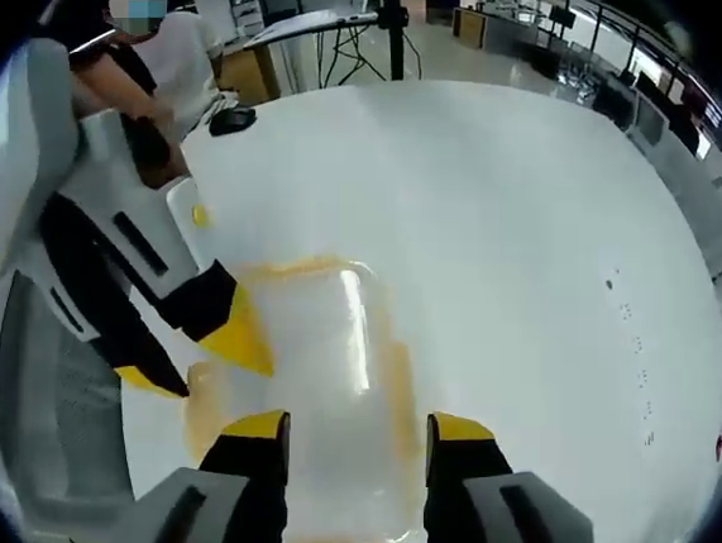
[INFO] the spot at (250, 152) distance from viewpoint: 34.8 centimeters.
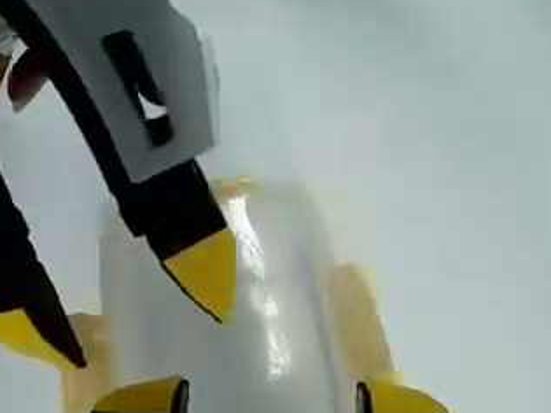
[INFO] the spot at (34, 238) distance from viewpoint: 25.4 centimeters.
